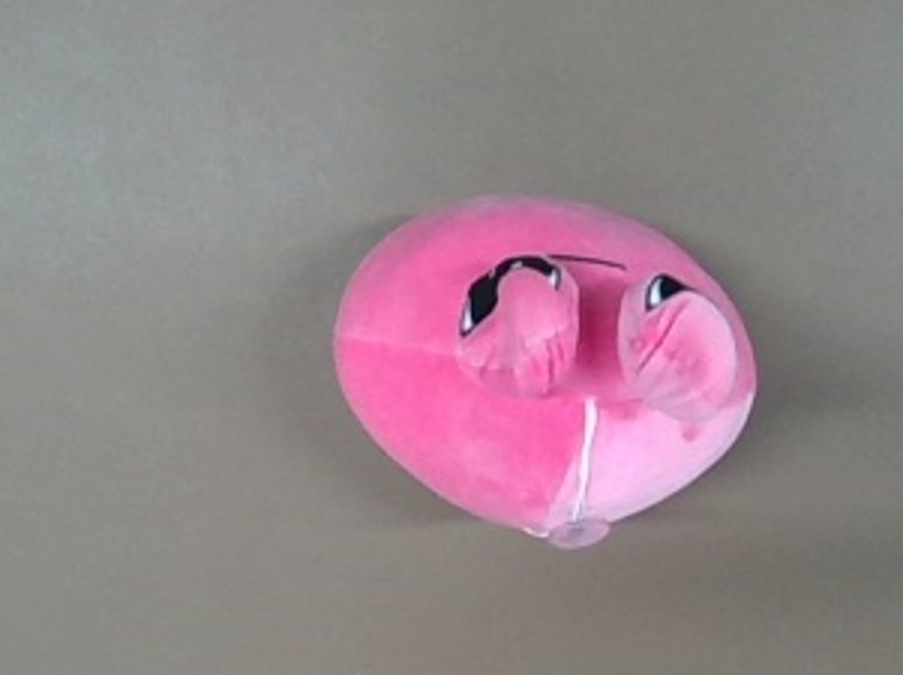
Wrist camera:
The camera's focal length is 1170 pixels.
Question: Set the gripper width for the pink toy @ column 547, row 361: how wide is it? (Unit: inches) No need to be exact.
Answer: 6 in

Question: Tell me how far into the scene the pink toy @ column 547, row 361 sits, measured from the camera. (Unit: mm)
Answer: 419 mm

